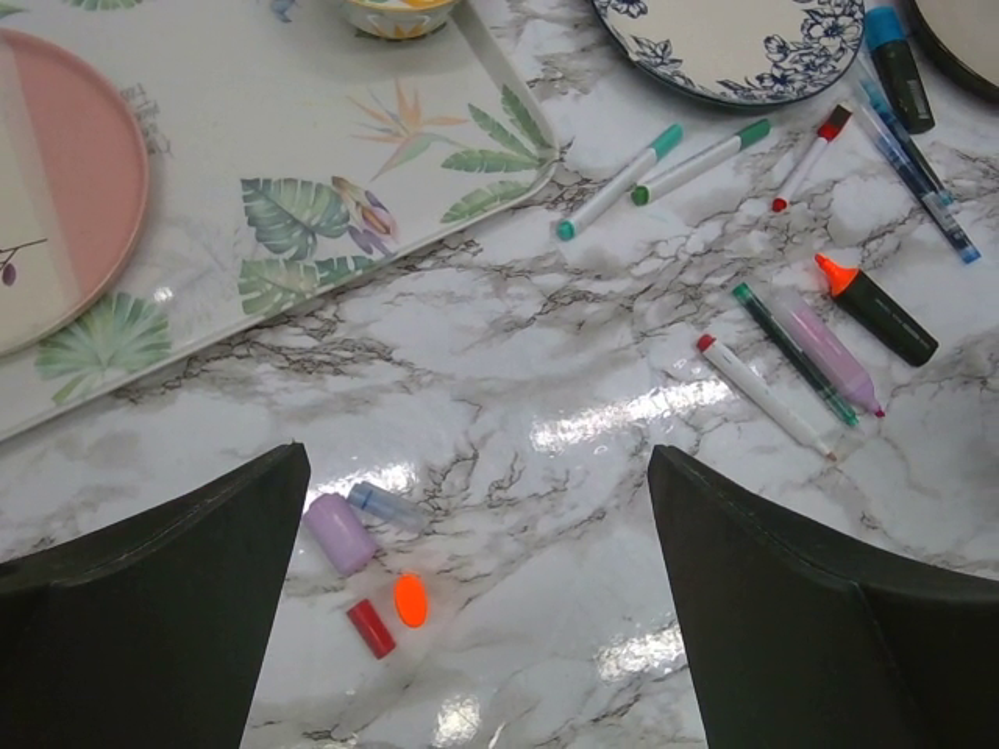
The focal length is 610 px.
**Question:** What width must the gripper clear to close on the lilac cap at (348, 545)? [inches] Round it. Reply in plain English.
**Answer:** The lilac cap at (348, 545) is approximately 1 inch in width.

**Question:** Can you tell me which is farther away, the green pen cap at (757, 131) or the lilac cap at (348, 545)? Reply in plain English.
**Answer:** From the camera's viewpoint, the farther of the green pen cap at (757, 131) and the lilac cap at (348, 545) is the green pen cap.

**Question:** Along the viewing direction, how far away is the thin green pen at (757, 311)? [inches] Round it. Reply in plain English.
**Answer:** The thin green pen at (757, 311) sits 16 inches from the camera.

